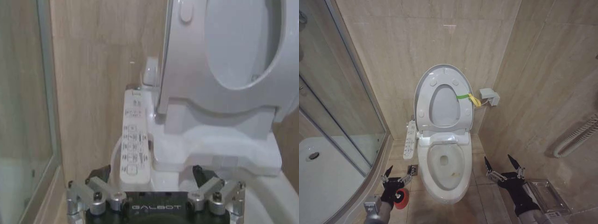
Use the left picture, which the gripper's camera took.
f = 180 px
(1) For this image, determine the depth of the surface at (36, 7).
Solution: 63.3 centimeters
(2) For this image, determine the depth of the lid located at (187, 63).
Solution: 43.7 centimeters
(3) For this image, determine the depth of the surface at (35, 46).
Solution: 64.8 centimeters
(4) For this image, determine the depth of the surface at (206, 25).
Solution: 48.7 centimeters
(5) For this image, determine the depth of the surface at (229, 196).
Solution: 14.3 centimeters
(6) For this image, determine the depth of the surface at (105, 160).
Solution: 86.3 centimeters
